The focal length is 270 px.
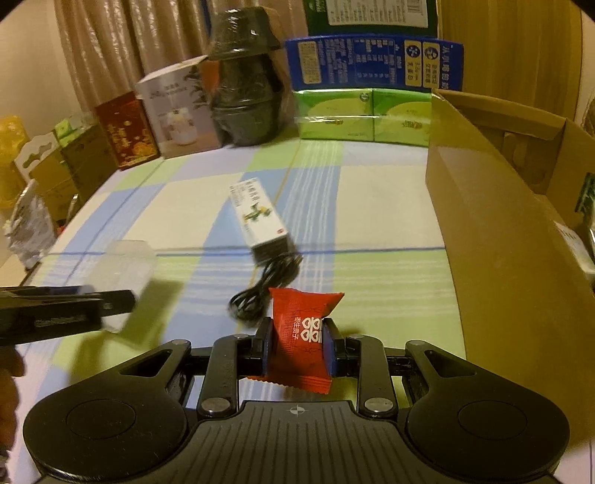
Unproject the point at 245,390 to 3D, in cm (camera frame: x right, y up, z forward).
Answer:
(-3.5, -9.1, 17.5)

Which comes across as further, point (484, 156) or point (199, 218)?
point (199, 218)

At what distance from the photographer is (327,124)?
41.7cm

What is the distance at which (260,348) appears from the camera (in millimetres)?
97

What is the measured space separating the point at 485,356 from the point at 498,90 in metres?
0.664

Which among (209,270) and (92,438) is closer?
(92,438)

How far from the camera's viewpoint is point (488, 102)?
0.719ft

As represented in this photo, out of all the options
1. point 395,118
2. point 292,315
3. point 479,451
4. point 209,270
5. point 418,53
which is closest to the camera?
point 479,451

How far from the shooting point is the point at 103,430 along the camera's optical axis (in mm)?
39

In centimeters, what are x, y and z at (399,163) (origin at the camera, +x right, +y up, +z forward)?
(14.7, 13.4, 36.3)

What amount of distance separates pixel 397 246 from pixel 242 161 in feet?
0.949

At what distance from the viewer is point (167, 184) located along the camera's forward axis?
41.7 centimetres

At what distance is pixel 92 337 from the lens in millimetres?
220

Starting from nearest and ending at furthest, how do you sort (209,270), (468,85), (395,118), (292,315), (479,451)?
(479,451)
(292,315)
(209,270)
(395,118)
(468,85)

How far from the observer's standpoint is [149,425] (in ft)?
0.148

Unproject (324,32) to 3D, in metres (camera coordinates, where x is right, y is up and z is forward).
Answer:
(0.041, 0.334, 0.313)

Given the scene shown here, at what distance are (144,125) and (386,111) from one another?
449mm

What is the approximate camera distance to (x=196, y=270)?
0.884 feet

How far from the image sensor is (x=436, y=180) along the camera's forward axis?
26.6 centimetres

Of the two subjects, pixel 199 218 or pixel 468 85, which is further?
pixel 468 85

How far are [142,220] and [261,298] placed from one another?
0.809 feet

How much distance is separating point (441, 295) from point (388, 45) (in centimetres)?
34.8

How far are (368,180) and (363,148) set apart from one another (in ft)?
0.317
